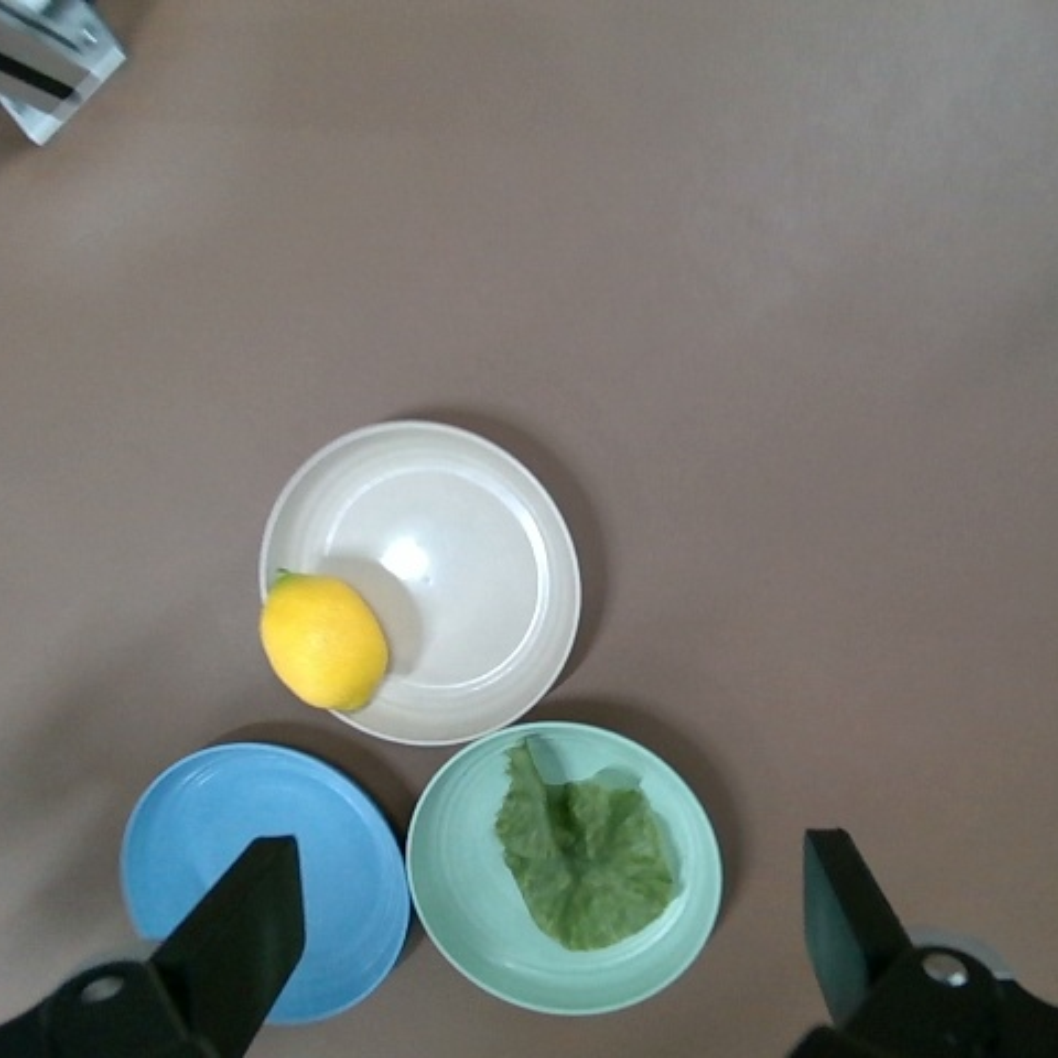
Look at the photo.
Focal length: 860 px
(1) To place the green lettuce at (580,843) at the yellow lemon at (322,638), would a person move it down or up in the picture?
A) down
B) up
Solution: B) up
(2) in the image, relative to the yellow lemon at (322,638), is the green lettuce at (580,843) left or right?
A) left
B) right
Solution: B) right
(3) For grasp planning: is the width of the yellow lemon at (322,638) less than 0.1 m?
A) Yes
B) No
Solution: A) Yes
